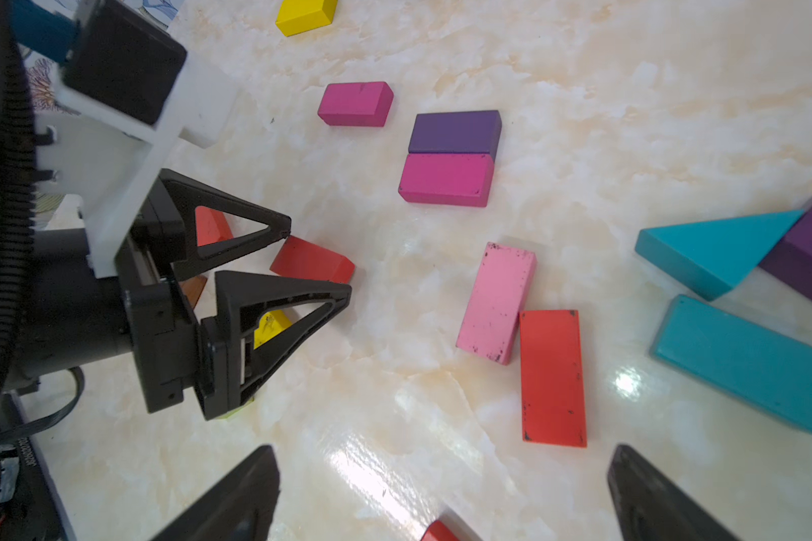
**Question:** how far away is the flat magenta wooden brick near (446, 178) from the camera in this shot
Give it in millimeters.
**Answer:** 221 millimeters, roughly.

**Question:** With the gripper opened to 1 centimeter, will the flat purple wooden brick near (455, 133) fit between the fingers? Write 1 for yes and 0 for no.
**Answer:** 0

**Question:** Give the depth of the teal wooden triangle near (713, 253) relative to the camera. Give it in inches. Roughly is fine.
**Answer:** It's about 6 inches away.

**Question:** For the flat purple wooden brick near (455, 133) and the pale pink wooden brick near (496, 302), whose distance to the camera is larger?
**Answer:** The more distant is the flat purple wooden brick.

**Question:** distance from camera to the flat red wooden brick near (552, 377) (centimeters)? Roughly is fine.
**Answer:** Depth: 17 centimeters.

